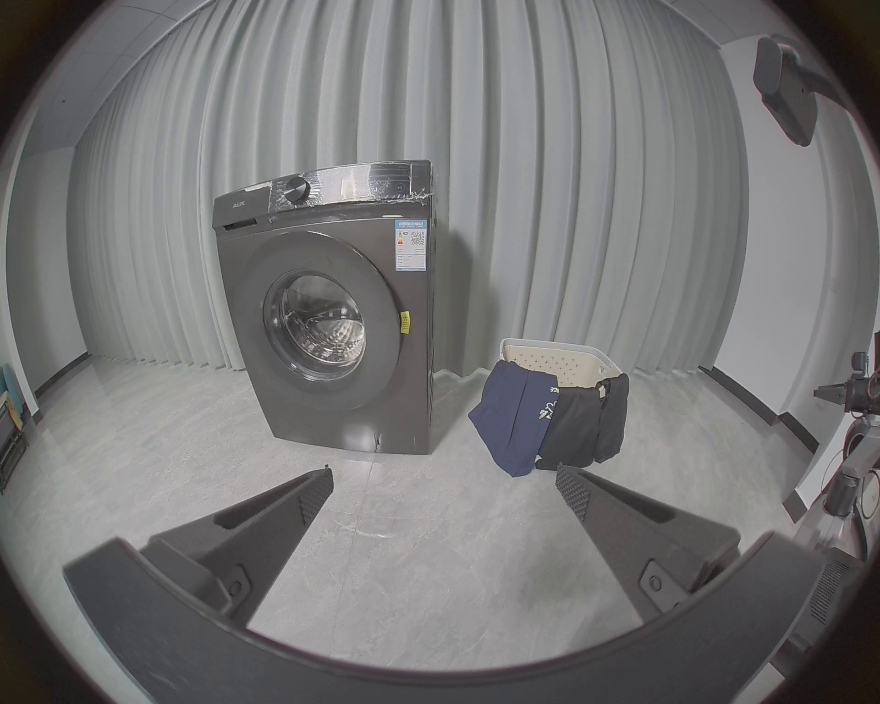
Disregarding distance from the camera, which is smaller: the blue garment at (x=511, y=416) or the washing machine at (x=325, y=253)? blue garment
Left or right: which way does the blue garment at (x=511, y=416) travel to reach the washing machine at (x=325, y=253) in this shot? left
left or right: which way should the basket at (x=579, y=365) move to be centred horizontally in the shot? left
compared to the basket at (x=579, y=365), is the washing machine at (x=325, y=253) closer to or farther from the camera? closer
is the blue garment at (x=511, y=416) down or up from the washing machine at (x=325, y=253) in the frame down
To get the washing machine at (x=325, y=253) onto the basket at (x=579, y=365), is the required image direction down or up? down
